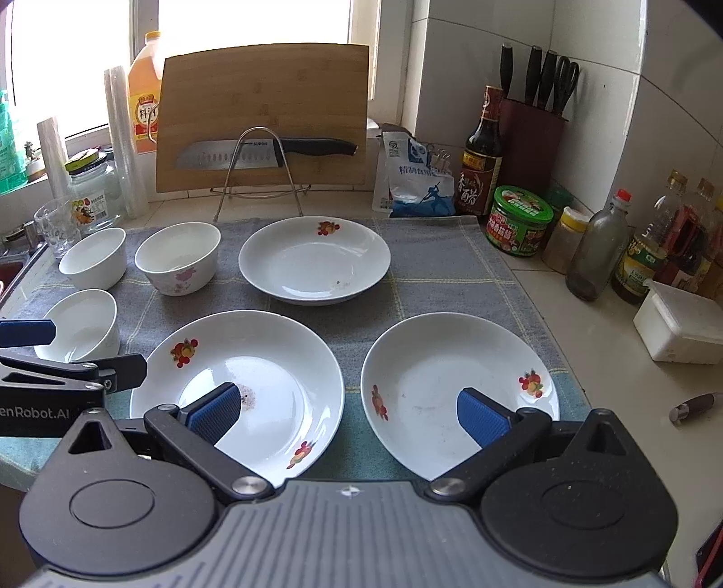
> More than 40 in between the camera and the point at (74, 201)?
no
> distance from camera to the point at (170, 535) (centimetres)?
about 3.8 cm
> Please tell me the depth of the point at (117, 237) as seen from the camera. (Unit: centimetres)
about 39.8 cm
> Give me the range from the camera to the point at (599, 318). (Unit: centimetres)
about 39.2 cm
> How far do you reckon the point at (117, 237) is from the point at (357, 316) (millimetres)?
about 361 mm
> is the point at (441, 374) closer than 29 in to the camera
yes
